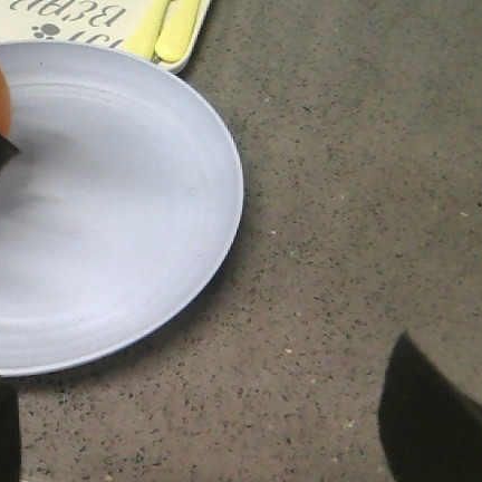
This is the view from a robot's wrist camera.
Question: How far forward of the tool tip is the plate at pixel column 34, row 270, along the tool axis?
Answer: That'd be 17 centimetres.

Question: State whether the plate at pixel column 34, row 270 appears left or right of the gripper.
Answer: I'd say left.

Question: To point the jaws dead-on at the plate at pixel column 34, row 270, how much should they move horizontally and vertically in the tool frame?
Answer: You'd move 8 centimetres to the left and 4 centimetres down.

